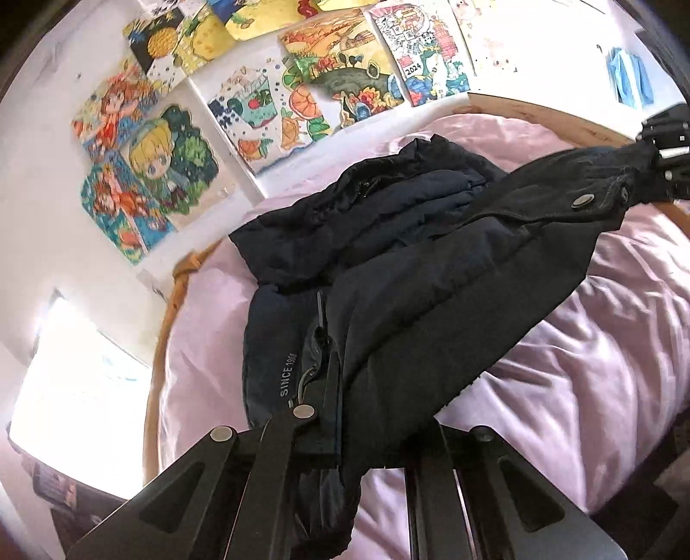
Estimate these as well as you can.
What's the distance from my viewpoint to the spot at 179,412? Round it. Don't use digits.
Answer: Thirty-one centimetres.
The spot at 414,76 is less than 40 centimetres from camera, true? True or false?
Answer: False.
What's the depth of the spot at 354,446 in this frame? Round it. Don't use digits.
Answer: Seven centimetres.
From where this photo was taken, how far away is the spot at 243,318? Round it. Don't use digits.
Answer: Forty centimetres.
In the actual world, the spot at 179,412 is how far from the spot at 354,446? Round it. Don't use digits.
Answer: Thirty-seven centimetres.
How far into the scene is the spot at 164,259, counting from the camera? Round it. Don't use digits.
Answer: Seventy-five centimetres.
